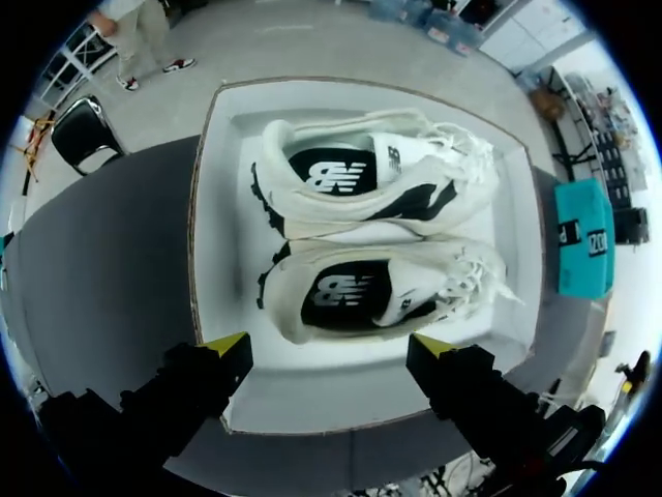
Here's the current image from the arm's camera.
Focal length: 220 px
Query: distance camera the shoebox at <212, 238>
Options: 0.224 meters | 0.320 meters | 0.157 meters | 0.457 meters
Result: 0.157 meters
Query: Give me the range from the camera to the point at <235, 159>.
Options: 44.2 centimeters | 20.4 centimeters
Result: 20.4 centimeters
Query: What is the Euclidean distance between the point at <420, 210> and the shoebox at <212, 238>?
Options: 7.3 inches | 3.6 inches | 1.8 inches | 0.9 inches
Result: 7.3 inches
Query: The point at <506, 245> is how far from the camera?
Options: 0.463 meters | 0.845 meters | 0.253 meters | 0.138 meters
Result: 0.253 meters
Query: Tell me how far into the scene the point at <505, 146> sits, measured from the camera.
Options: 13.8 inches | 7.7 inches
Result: 7.7 inches
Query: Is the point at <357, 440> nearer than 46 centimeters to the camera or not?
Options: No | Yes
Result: Yes
